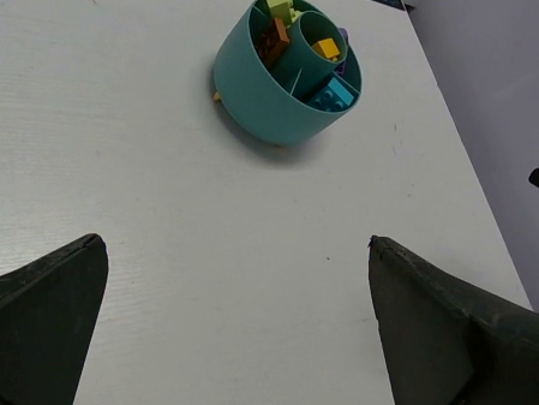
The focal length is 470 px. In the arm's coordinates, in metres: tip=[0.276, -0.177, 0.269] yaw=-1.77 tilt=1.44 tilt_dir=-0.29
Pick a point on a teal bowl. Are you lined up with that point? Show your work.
Teal bowl: at (259, 103)
Going straight down, the gripper lands at: (49, 367)
Error right in the image ≈ 0.132 m
Error up in the image ≈ 0.254 m
Image right, in the arm's axes = (cos(yaw), sin(yaw)) = (cos(-1.77), sin(-1.77)) = (-0.198, -0.980)
Image up, in the arm's axes = (-sin(yaw), cos(yaw)) = (0.980, -0.198)
Move = error right * image right + error up * image up = 0.132 * (-0.198, -0.980) + 0.254 * (0.980, -0.198) = (0.223, -0.180) m
Target = tip + move = (0.276, -0.177) + (0.223, -0.180) = (0.499, -0.357) m
Distance to move = sqrt(0.223^2 + (-0.180)^2) = 0.287 m
Lined up (within 0.02 m)? 0.287 >= 0.02, so no
